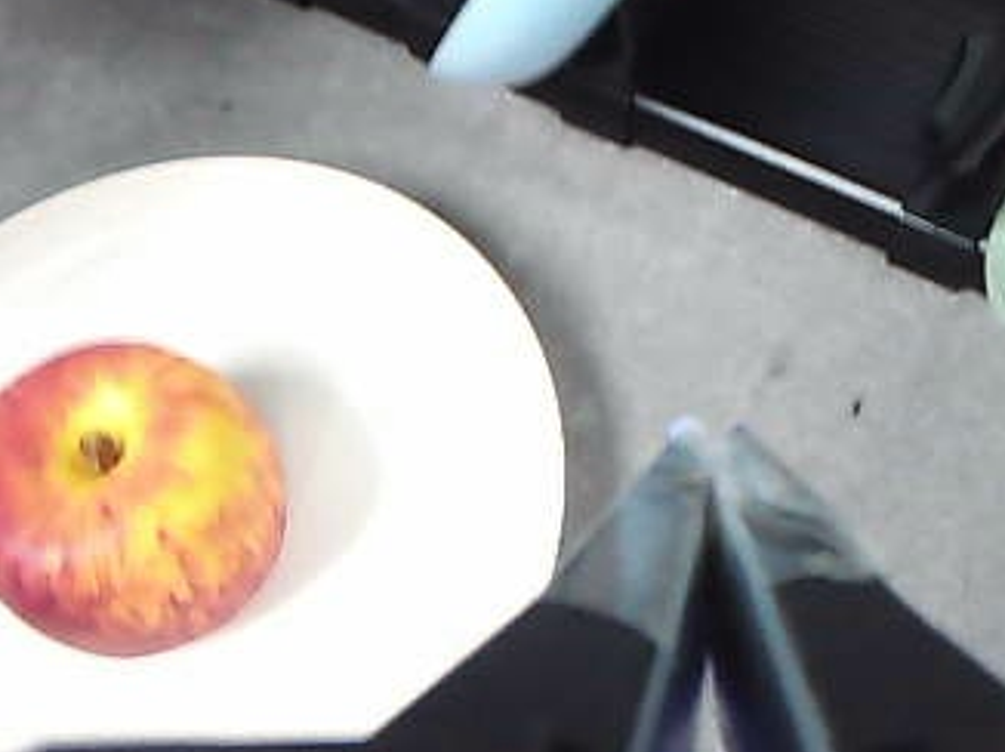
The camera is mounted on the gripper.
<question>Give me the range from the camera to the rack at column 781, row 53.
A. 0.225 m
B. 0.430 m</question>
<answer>B.</answer>
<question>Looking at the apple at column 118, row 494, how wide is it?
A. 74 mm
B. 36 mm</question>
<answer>A.</answer>
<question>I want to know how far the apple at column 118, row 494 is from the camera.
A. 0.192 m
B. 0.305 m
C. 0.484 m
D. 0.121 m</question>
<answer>B.</answer>
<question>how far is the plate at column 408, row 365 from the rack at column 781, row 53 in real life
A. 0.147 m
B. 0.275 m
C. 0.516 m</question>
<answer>A.</answer>
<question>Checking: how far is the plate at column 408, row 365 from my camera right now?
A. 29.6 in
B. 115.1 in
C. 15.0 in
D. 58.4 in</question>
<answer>C.</answer>
